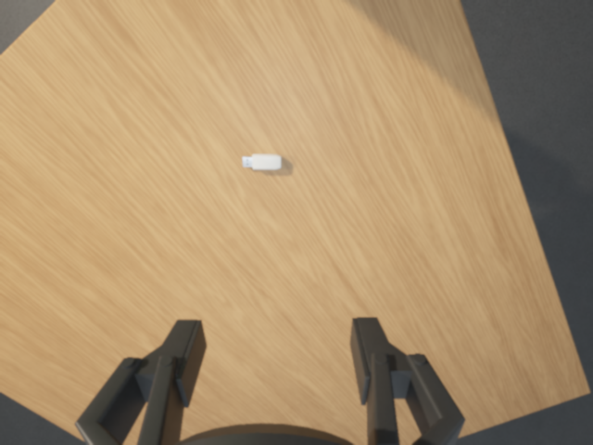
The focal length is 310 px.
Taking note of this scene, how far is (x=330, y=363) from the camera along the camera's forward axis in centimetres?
54.7

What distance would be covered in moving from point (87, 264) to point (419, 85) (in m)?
0.491

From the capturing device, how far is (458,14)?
1.042ft

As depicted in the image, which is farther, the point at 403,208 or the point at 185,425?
the point at 185,425

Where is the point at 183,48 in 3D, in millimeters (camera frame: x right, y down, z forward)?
(-117, -181, 328)

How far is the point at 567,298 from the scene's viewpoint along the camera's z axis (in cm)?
164.3

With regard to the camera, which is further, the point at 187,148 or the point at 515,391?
the point at 515,391

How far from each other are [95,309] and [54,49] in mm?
355

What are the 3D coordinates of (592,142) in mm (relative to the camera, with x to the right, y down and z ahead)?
(1201, -325, 1275)

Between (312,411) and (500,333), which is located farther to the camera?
(312,411)

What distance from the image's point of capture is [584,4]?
3.483 feet

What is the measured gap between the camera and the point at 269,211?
1.357ft

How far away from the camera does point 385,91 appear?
1.146ft

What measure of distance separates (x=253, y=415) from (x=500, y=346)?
1.534ft

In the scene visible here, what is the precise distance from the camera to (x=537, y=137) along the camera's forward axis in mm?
1263

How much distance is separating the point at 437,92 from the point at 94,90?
37.9cm

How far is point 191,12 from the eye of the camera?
0.313 meters

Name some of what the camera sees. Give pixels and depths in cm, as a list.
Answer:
- plug [262,161]: 37.3 cm
